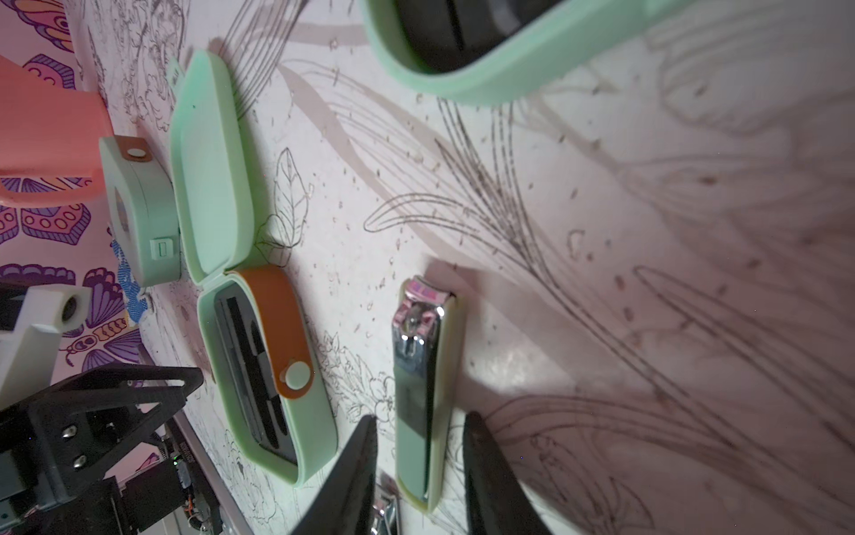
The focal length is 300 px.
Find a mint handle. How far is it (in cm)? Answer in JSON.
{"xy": [419, 370], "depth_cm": 8.8}
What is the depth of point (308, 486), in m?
0.190
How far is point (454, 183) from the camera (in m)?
0.084
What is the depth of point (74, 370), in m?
0.556
